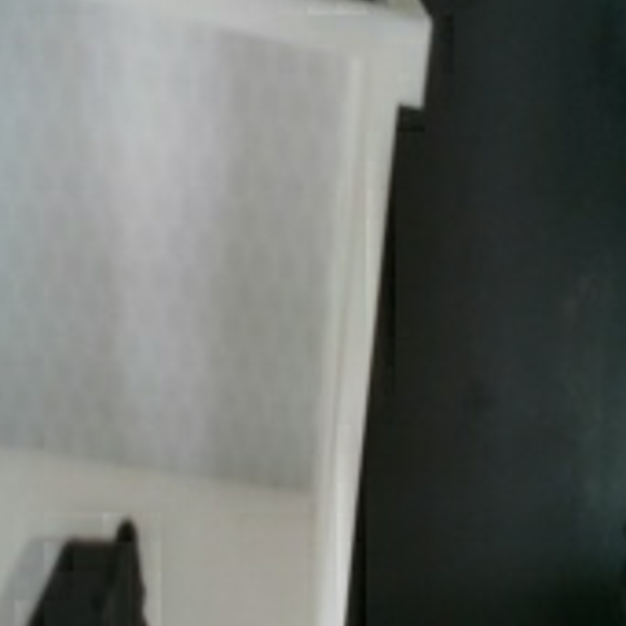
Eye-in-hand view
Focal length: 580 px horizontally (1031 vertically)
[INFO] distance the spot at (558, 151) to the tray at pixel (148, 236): 4 inches.
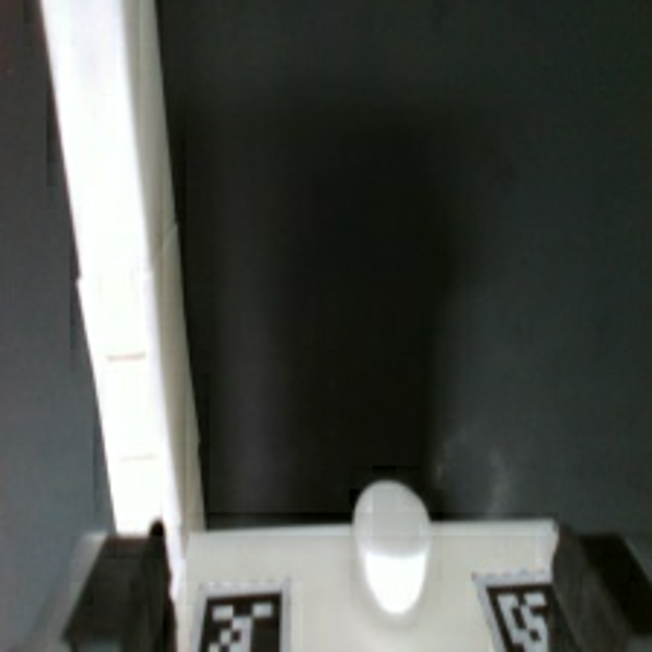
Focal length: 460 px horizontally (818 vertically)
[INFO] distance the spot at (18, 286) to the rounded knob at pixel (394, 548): 6 inches.
